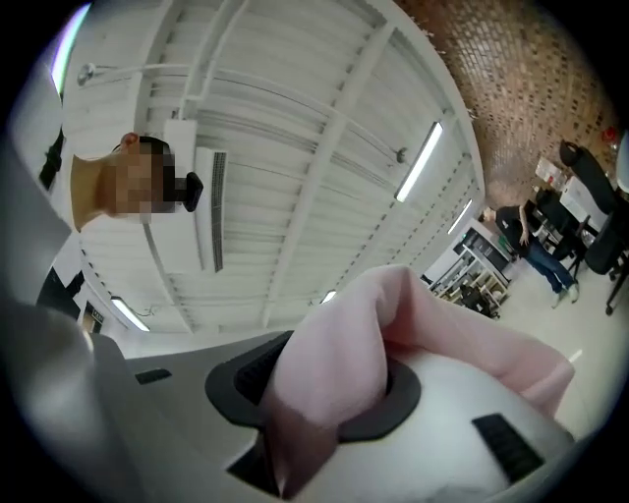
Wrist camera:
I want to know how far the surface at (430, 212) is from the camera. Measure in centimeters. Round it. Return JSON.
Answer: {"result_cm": 324}
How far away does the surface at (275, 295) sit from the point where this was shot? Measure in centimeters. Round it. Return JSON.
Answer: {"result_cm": 277}
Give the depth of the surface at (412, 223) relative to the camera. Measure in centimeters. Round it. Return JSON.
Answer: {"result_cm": 326}
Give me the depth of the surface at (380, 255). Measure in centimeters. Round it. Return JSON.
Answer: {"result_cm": 372}
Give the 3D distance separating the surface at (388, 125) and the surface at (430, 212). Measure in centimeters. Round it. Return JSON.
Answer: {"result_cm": 280}
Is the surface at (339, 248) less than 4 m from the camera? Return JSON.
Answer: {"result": true}
